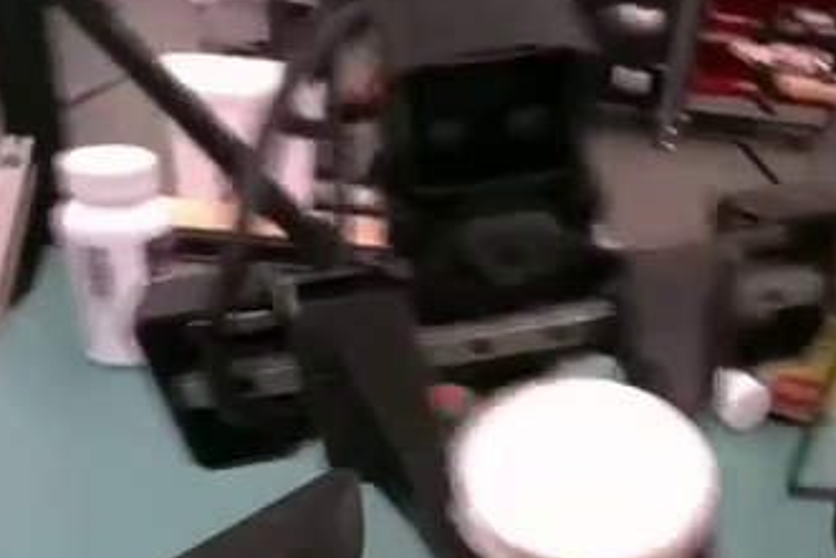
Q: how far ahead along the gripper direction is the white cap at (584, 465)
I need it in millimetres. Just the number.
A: 40
